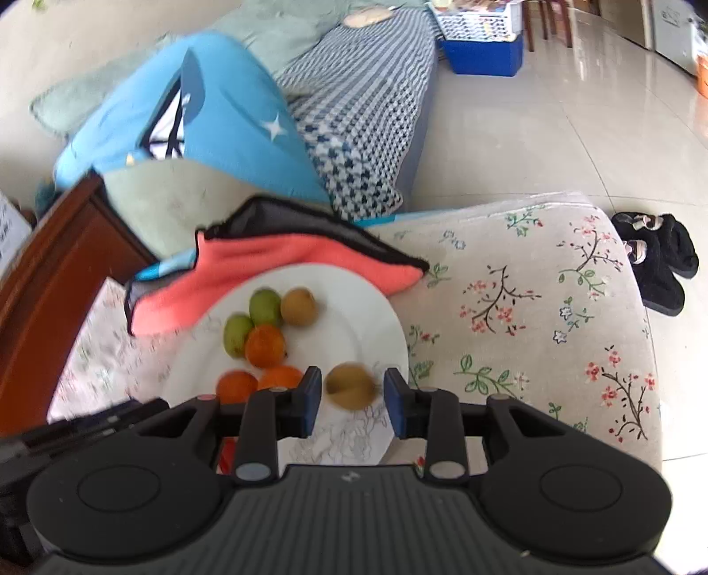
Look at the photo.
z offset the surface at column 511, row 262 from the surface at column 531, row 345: 1.6 inches.
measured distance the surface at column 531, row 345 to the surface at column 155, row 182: 16.3 inches.
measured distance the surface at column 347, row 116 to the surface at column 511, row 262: 13.5 inches.
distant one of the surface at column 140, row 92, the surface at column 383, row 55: The surface at column 383, row 55.
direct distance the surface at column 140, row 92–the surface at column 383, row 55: 25.5 inches.
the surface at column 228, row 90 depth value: 9.2 inches.
